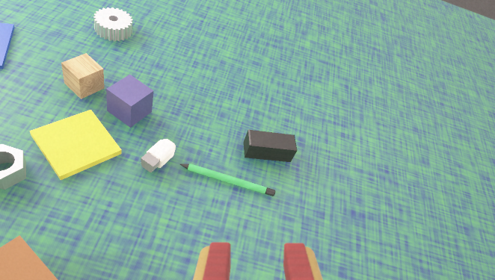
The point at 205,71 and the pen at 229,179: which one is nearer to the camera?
Comparing how far the point at 205,71 and the pen at 229,179 are from the camera, the nearer is the pen at 229,179.
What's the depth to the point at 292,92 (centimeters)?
The distance between the lens and the point at 292,92 is 51.2 centimeters.
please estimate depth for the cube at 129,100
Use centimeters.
The camera sees the cube at 129,100 at a depth of 38.9 centimeters.
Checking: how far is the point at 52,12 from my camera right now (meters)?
Seen from the camera, the point at 52,12 lies at a depth of 0.491 meters.
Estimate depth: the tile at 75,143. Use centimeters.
Along the camera's viewing axis, the tile at 75,143 is 37.3 centimeters out.
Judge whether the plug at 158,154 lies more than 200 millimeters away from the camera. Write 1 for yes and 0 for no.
1
